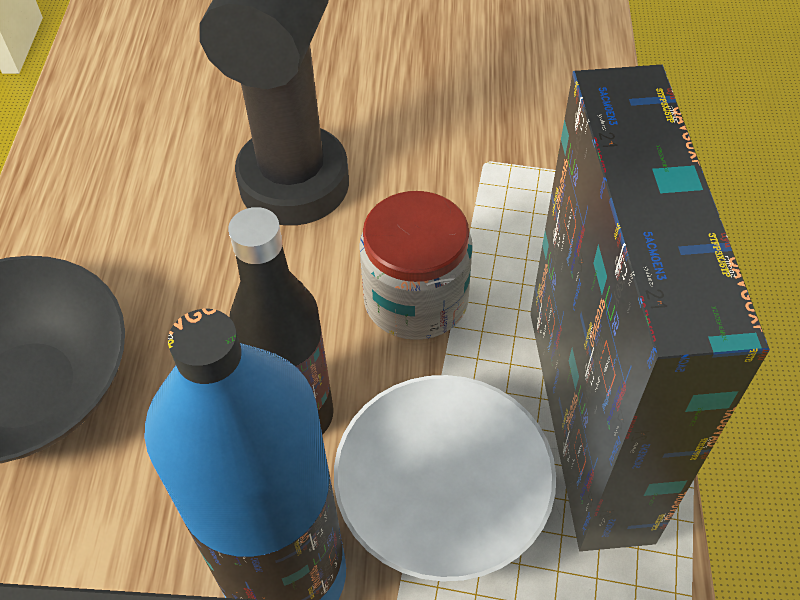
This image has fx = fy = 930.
1. How far back from the lens is the surface at <331, 496>? Use metres.
~0.55 m.
2. How far is the surface at <394, 492> from me, looking through this camera? Use metres.
~0.69 m.
3. What depth does the camera see the jar at pixel <416, 264> at? Use metres.
~0.70 m.
4. Which is nearer to us in this shot, the bowl at pixel <444, 478> or the bottle at pixel <246, 464>?
The bottle.
5. From this vantage point, how far off is the surface at <314, 501>? Use metres.
~0.51 m.
6. Depth estimate for the surface at <319, 552>, please. Use metres.
~0.56 m.
7. Depth-wise, the surface at <148, 427> or the surface at <462, 235>: which comes first?
The surface at <148, 427>.
8. What's the depth to the surface at <584, 98>? Use metres.
~0.55 m.
